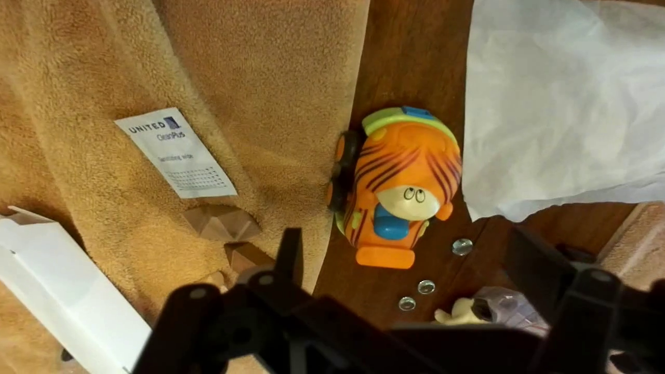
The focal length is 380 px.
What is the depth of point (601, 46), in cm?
26.0
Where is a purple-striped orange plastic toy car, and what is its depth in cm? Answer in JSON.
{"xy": [397, 161], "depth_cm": 25.5}
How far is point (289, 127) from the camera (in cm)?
29.1
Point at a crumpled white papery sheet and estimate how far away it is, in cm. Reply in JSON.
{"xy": [561, 114], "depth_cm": 29.1}
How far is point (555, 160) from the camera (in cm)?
31.5
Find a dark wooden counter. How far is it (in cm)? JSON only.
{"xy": [415, 57], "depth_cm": 27.2}
